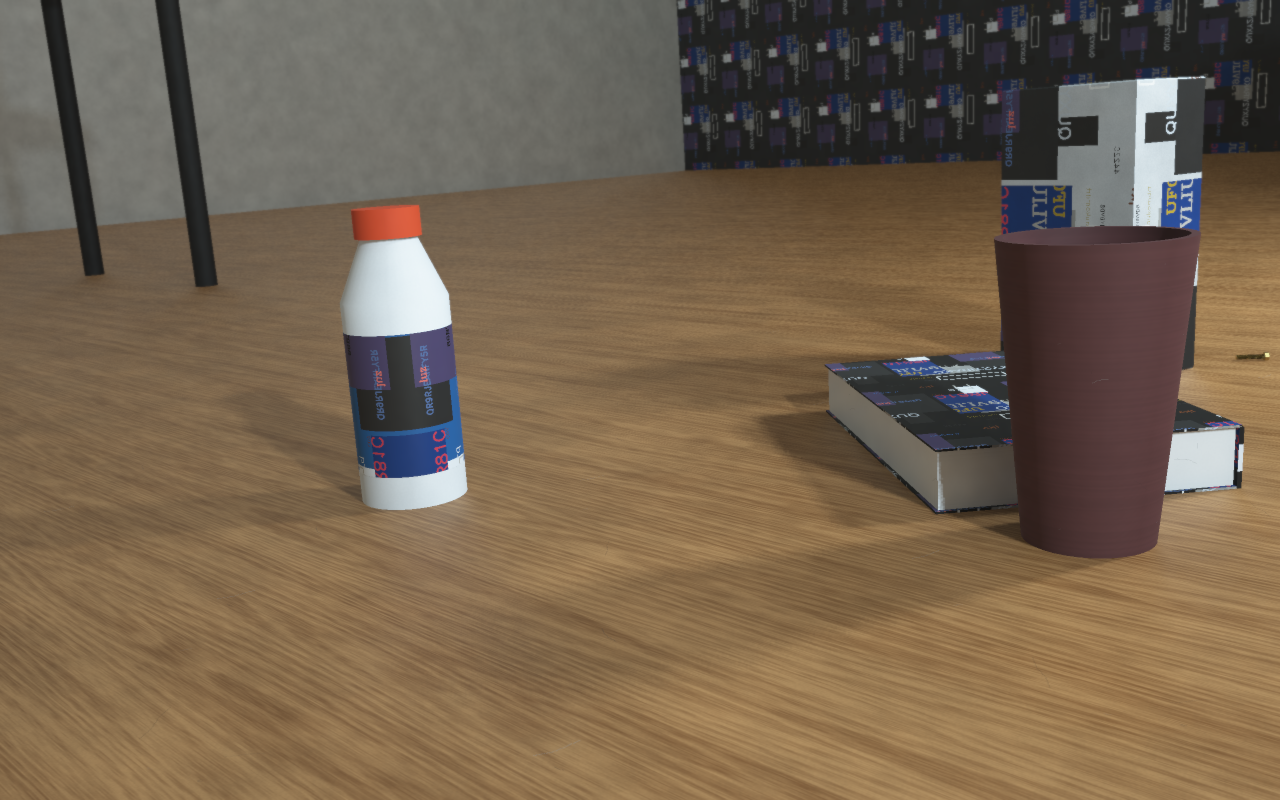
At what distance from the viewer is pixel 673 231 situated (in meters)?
1.968

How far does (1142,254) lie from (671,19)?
4.822 meters

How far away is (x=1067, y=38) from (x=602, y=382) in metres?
3.560

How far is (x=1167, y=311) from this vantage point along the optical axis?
1.318ft

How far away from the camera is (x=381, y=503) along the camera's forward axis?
53.7 cm

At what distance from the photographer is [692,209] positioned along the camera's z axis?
250.1 centimetres

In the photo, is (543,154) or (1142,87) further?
(543,154)

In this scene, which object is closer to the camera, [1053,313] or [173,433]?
[1053,313]

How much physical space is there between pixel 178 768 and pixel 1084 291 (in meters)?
0.315

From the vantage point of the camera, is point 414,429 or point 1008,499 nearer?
point 1008,499

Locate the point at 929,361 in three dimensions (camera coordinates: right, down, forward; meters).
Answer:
(0.159, -0.021, 0.653)

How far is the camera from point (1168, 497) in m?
0.488

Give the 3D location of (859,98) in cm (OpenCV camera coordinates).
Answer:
(81.9, -112.5, 443.8)

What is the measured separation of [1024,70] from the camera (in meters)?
3.968

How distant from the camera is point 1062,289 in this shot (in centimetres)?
40.3

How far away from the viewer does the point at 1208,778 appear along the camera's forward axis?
0.284 metres

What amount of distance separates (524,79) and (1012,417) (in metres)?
4.228
